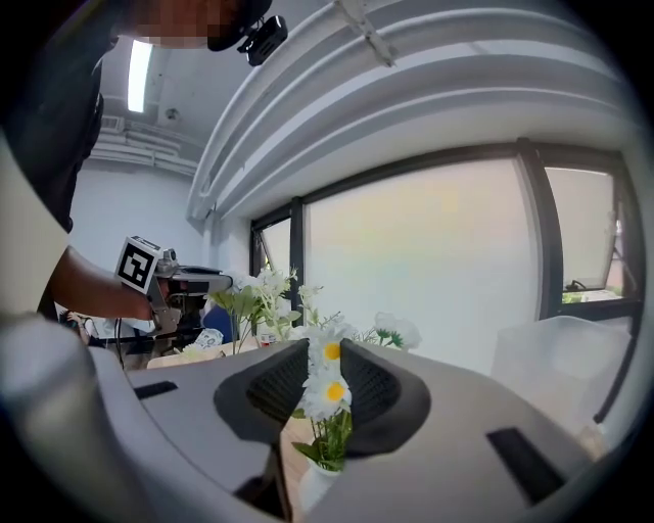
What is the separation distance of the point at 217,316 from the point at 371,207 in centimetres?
155.0

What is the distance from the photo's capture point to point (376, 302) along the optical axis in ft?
3.14

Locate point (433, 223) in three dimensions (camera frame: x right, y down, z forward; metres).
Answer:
(0.588, -0.219, 0.741)

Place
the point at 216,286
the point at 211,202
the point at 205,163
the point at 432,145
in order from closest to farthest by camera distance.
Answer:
1. the point at 216,286
2. the point at 432,145
3. the point at 205,163
4. the point at 211,202

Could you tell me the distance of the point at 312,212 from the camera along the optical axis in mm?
1306

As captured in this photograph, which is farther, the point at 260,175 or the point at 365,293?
the point at 260,175

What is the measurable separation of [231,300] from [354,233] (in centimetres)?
93.2

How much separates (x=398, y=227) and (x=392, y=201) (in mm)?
168

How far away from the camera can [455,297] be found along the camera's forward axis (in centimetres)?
67.0

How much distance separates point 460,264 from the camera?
65.8cm

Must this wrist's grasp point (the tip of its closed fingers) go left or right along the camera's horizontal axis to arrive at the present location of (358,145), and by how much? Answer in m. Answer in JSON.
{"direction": "right", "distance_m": 0.169}

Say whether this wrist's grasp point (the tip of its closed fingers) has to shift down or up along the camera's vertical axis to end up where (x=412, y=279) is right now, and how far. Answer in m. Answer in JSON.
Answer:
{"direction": "down", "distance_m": 0.043}

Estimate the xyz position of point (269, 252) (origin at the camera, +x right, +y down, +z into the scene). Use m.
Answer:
(-0.709, -0.121, 1.816)

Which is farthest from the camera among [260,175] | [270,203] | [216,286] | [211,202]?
[211,202]

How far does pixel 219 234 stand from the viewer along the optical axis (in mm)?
2061

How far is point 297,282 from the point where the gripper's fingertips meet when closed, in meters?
1.23

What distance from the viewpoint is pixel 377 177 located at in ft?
2.96

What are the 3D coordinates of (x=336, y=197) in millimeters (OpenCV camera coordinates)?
(73, -506, 1143)

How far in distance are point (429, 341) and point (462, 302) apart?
288 mm

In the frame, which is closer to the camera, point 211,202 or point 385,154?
point 385,154

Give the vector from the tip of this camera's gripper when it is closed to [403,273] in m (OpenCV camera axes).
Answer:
(0.454, 0.009, 0.749)

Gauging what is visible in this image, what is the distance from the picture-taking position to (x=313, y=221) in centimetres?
129.8

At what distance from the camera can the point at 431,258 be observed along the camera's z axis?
0.75 meters

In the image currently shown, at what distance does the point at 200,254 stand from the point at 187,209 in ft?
2.36

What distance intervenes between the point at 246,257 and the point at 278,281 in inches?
72.37

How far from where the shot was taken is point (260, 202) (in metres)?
1.38

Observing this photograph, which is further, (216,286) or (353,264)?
(353,264)
